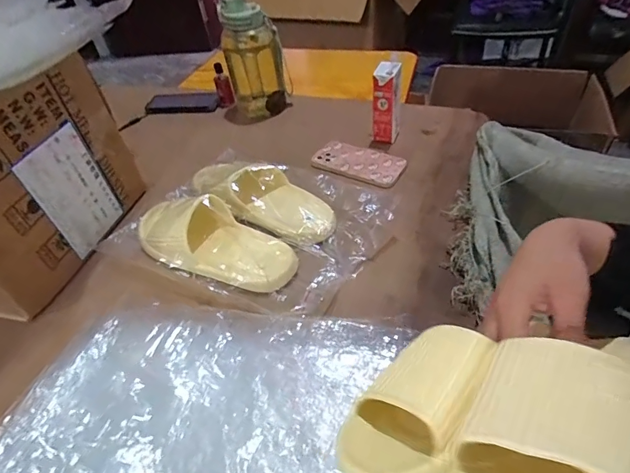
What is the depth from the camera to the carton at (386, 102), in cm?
73.2
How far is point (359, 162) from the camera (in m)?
0.711
